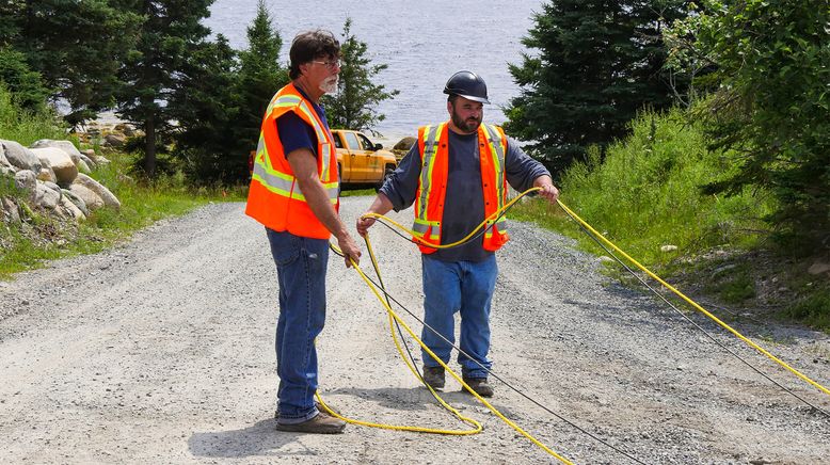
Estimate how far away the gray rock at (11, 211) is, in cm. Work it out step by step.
Edge pixels: (8, 198), (12, 223)
Actual size ~ 32.8 cm
Size in pixels = sqrt((12 - 8)**2 + (223 - 198)**2) = 25 px
Focal length ~ 950 px
Distance from the camera = focal length * actual size / size in pixels = 950 * 32.8 / 25 = 1246.4 cm
